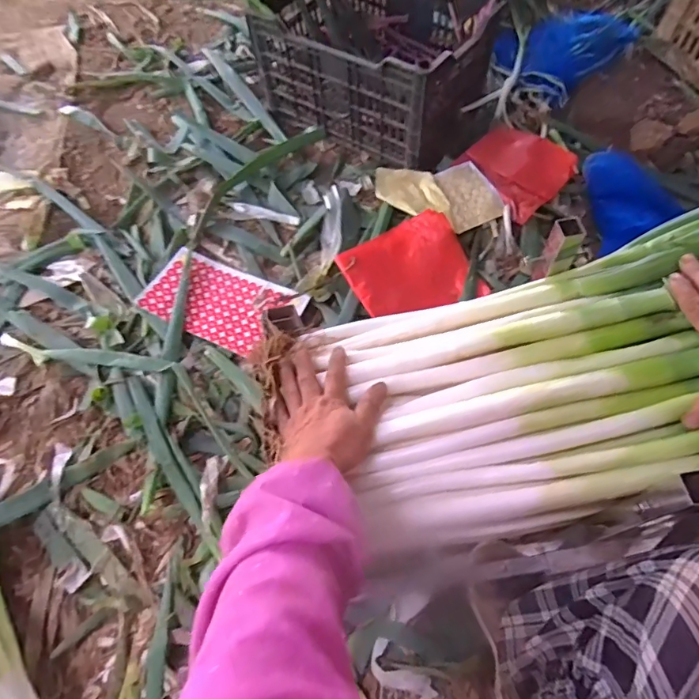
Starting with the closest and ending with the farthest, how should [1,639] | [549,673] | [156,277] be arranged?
1. [549,673]
2. [1,639]
3. [156,277]

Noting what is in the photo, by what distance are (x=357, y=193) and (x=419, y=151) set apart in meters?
0.164

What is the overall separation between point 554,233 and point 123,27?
1541mm

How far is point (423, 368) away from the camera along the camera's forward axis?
1.731ft

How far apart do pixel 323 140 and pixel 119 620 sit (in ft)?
3.411

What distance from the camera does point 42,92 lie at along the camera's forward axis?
1255 millimetres

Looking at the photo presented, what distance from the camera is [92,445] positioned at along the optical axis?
85.8 centimetres

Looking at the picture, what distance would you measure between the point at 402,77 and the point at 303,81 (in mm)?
283

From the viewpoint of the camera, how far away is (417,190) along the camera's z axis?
1008 millimetres

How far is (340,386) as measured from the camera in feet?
1.694

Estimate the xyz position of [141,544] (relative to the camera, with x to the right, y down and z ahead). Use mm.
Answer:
(-327, 307, 778)

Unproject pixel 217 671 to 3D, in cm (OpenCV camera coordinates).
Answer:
(-6.0, 14.6, 22.5)

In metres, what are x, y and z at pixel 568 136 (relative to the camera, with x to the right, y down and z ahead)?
(0.530, -0.515, 1.109)

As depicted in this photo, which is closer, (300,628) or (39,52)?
(300,628)

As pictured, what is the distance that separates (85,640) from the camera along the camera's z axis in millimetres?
720

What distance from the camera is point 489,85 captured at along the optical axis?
47.42 inches

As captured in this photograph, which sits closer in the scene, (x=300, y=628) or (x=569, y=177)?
(x=300, y=628)

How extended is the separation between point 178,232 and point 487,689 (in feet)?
3.287

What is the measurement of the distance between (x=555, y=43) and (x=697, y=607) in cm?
137.8

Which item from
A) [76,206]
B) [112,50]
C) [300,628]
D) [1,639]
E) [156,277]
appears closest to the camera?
[300,628]

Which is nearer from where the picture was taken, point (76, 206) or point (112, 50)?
point (76, 206)

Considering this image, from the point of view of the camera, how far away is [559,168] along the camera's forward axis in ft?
3.371

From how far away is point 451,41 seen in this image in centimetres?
106.7
